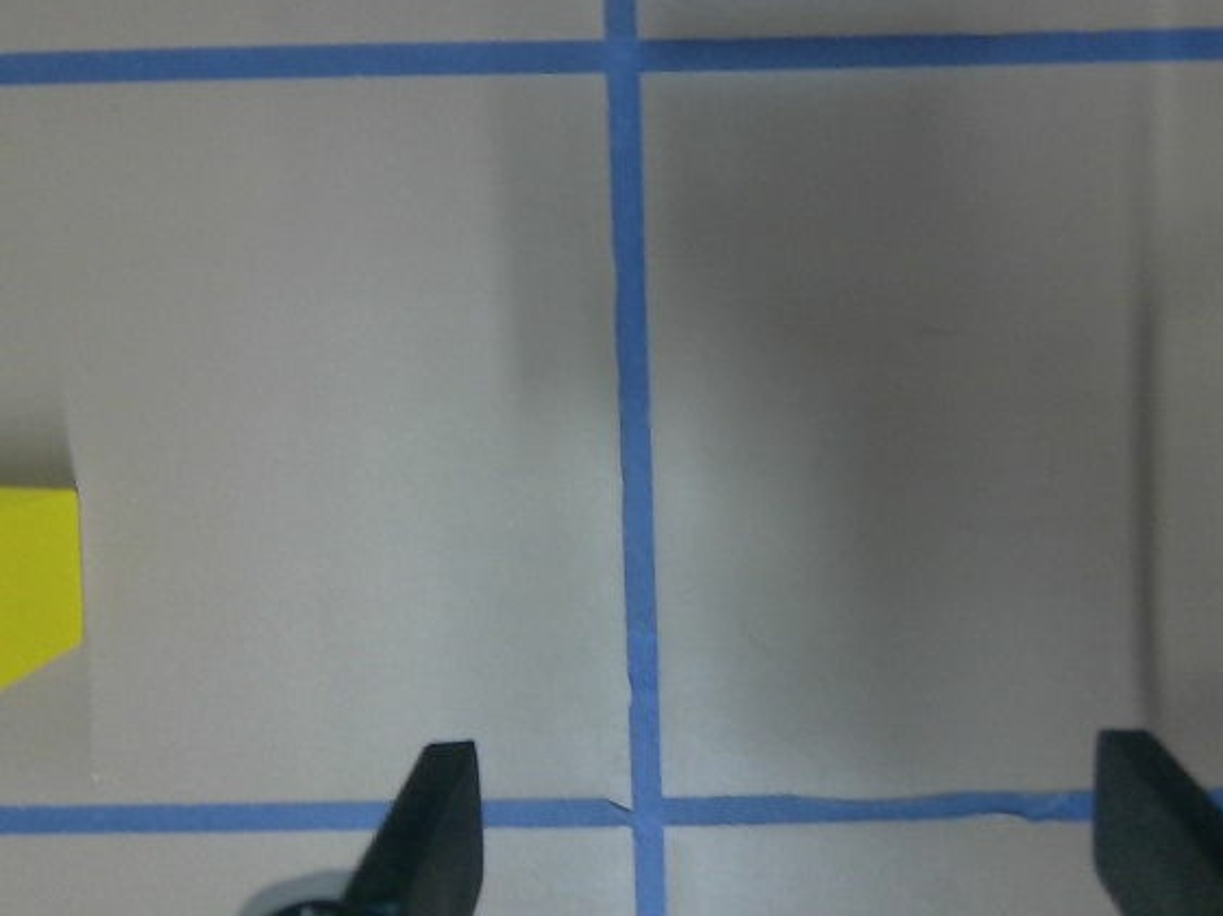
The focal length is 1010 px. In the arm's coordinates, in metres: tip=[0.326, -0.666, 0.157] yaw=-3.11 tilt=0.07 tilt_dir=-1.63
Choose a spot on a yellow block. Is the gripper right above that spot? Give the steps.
Yellow block: pixel (40, 547)
Where the gripper would land: (741, 549)
Offset right in the image ≈ -0.217 m
Offset up in the image ≈ 0.008 m
Image right, in the arm's axes = (cos(yaw), sin(yaw)) = (cos(-3.11), sin(-3.11)) = (-1.000, -0.032)
Image up, in the arm's axes = (-sin(yaw), cos(yaw)) = (0.032, -1.000)
Move = offset right * image right + offset up * image up = -0.217 * (-1.000, -0.032) + 0.008 * (0.032, -1.000) = (0.217, -0.001) m
Target = tip + move = (0.326, -0.666) + (0.217, -0.001) = (0.543, -0.667) m
Length of the move = sqrt(0.217^2 + (-0.001)^2) = 0.217 m
Lined up (within 0.02 m)? 0.217 >= 0.02, so no
